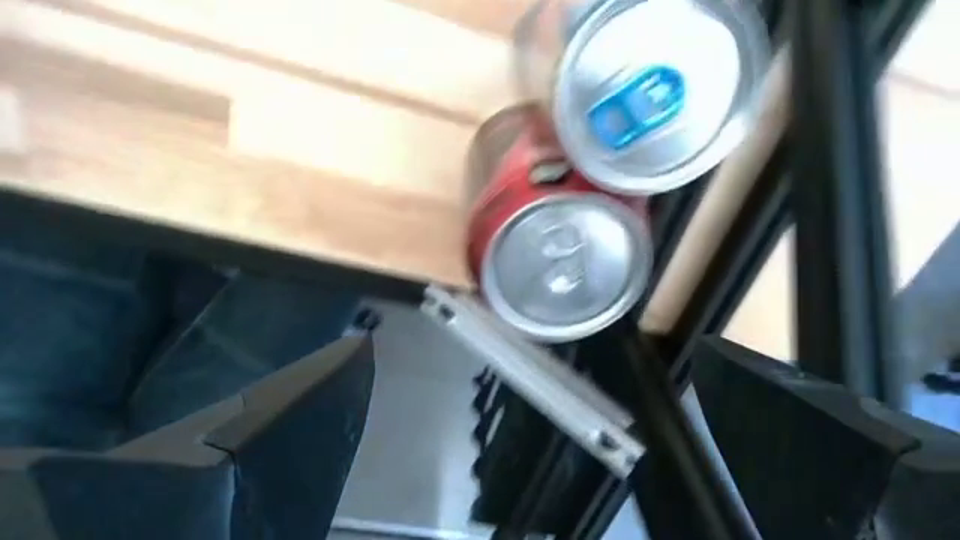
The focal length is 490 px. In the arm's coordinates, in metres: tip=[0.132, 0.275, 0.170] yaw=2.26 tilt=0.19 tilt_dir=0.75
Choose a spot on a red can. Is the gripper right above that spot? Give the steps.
Red can: at (558, 233)
Going straight down, the gripper lands at: (518, 240)
Offset right in the image ≈ 0.013 m
Offset up in the image ≈ 0.001 m
Image right, in the arm's axes = (cos(yaw), sin(yaw)) = (cos(2.26), sin(2.26)) = (-0.636, 0.772)
Image up, in the arm's axes = (-sin(yaw), cos(yaw)) = (-0.772, -0.636)
Move = offset right * image right + offset up * image up = 0.013 * (-0.636, 0.772) + 0.001 * (-0.772, -0.636) = (-0.009, 0.009) m
Target = tip + move = (0.132, 0.275) + (-0.009, 0.009) = (0.123, 0.284) m
Distance to move = sqrt((-0.009)^2 + 0.009^2) = 0.013 m
Lined up (within 0.02 m)? 0.013 < 0.02, so yes
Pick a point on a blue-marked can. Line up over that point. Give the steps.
Blue-marked can: at (641, 69)
Going straight down, the gripper lands at: (518, 240)
Offset right in the image ≈ 0.027 m
Offset up in the image ≈ 0.053 m
Image right, in the arm's axes = (cos(yaw), sin(yaw)) = (cos(2.26), sin(2.26)) = (-0.636, 0.772)
Image up, in the arm's axes = (-sin(yaw), cos(yaw)) = (-0.772, -0.636)
Move = offset right * image right + offset up * image up = 0.027 * (-0.636, 0.772) + 0.053 * (-0.772, -0.636) = (-0.058, -0.013) m
Target = tip + move = (0.132, 0.275) + (-0.058, -0.013) = (0.074, 0.262) m
Distance to move = sqrt((-0.058)^2 + (-0.013)^2) = 0.059 m
Already lined up (within 0.02 m)? 0.059 >= 0.02, so no
